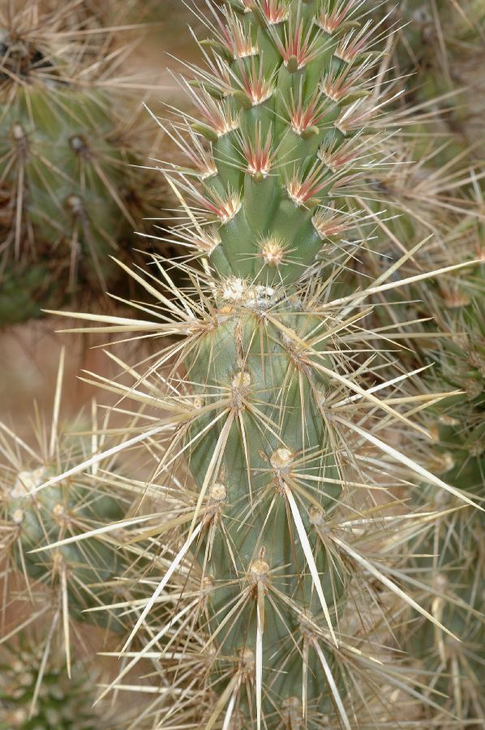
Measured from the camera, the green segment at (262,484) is 257 millimetres away.
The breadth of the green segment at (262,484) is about 26 millimetres.
